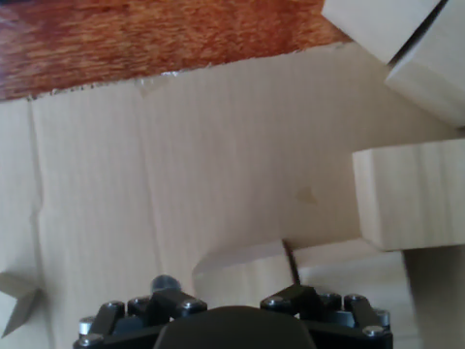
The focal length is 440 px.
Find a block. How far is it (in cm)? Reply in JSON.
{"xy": [418, 178], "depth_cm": 25.4}
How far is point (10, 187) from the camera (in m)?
0.326
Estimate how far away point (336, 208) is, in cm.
31.5
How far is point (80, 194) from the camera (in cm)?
32.4
